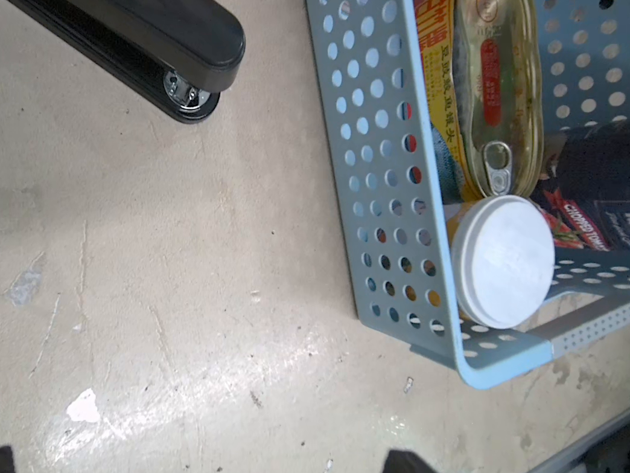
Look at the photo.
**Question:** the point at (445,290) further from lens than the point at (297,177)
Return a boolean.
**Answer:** False

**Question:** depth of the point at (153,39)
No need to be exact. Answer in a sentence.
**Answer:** I'd say 17 centimetres.

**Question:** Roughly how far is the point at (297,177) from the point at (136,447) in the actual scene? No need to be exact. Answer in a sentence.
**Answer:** It's about 18 centimetres.

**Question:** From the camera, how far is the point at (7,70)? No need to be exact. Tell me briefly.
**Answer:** About 17 centimetres from the camera.

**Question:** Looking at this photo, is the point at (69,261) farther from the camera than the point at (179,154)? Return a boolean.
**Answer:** False

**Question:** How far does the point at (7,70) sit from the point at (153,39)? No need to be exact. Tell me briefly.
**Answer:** About 8 centimetres, straight-line.

